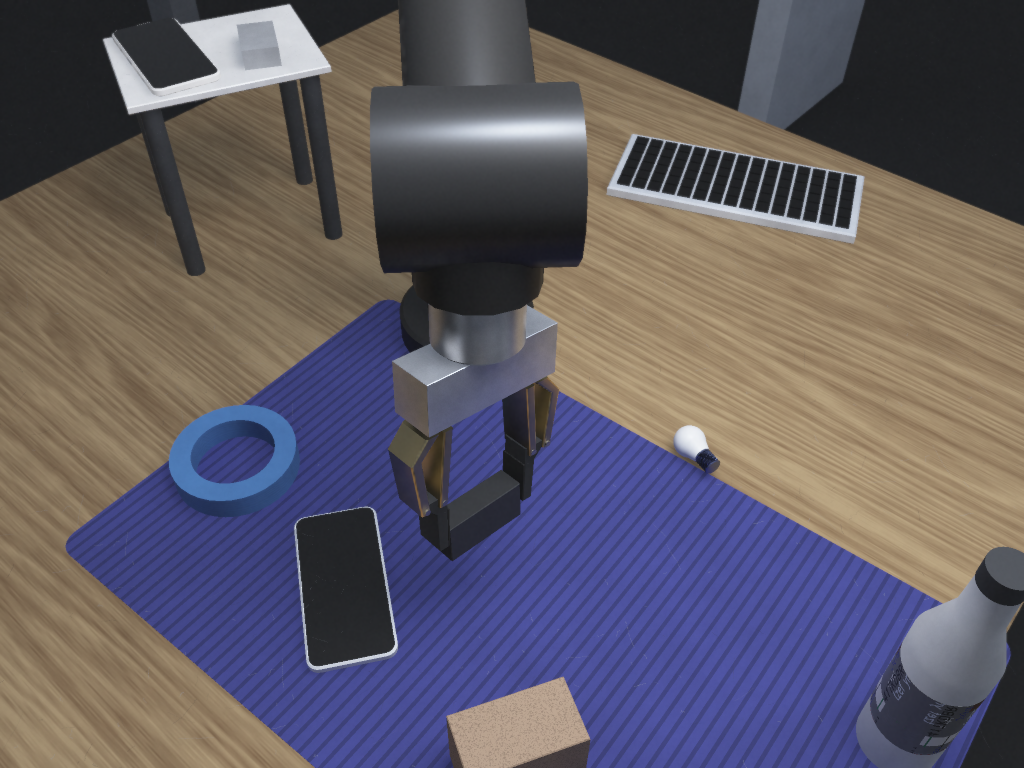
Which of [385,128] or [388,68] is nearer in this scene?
[385,128]

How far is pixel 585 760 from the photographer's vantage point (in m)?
0.69

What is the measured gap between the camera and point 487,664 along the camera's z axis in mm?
777

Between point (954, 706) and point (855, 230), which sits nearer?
point (954, 706)

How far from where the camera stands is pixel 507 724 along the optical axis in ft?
2.21

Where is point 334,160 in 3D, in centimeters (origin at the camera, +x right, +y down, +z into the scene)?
(-23.1, -29.1, 126.8)

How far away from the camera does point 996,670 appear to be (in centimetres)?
61.4

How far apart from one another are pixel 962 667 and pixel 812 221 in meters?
0.67

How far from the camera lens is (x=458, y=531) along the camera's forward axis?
70.6 centimetres

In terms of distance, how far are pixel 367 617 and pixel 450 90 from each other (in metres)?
0.44

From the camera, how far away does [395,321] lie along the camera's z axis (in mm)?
1055

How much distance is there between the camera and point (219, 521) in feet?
2.86

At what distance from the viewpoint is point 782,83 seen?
2.62 metres

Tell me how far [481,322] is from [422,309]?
0.43 metres

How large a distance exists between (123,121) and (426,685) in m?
2.50

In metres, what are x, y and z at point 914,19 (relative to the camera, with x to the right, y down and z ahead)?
(1.354, -1.226, 3.281)

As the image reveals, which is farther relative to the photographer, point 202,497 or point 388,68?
point 388,68

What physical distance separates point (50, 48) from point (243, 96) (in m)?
2.14

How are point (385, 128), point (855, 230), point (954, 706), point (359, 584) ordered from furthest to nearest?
point (855, 230), point (359, 584), point (954, 706), point (385, 128)

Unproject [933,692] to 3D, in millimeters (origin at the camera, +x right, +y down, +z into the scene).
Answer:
(273, 200, 633)

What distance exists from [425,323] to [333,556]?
27.5cm

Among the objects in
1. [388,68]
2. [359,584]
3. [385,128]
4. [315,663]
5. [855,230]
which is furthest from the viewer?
[388,68]

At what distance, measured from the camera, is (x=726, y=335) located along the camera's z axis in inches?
41.10
